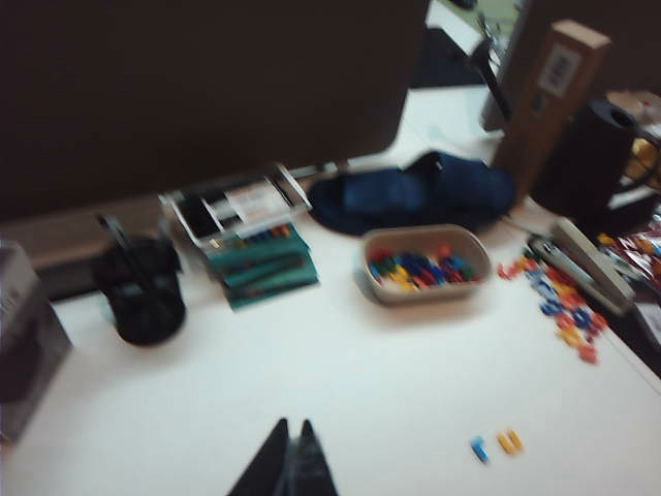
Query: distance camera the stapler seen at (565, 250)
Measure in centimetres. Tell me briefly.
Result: The estimated depth of the stapler seen at (565, 250) from the camera is 75.3cm.
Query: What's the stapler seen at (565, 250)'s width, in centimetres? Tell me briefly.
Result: The stapler seen at (565, 250) measures 5.4cm across.
